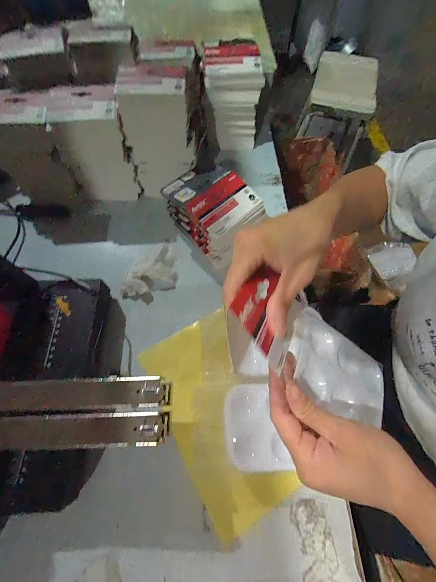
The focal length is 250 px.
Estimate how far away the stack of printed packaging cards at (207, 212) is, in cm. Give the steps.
Edges: (162, 188), (229, 263)
True size ≈ 16.5 cm
Size in the image = sqrt((229 - 162)^2 + (263 - 188)^2) = 101 px
Depth = focal length * true size / size in the image = 250 * 16.5 / 101 = 40.8 cm
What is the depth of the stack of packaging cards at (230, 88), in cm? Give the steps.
Edges: (230, 41), (241, 150)
True size ≈ 22.1 cm
Size in the image = sqrt((241 - 230)^2 + (150 - 41)^2) = 110 px
Depth = focal length * true size / size in the image = 250 * 22.1 / 110 = 50.2 cm
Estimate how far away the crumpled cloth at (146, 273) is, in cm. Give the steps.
Edges: (122, 298), (174, 256)
True size ≈ 11.1 cm
Size in the image = sqrt((174 - 122)^2 + (298 - 256)^2) = 67 px
Depth = focal length * true size / size in the image = 250 * 11.1 / 67 = 41.4 cm
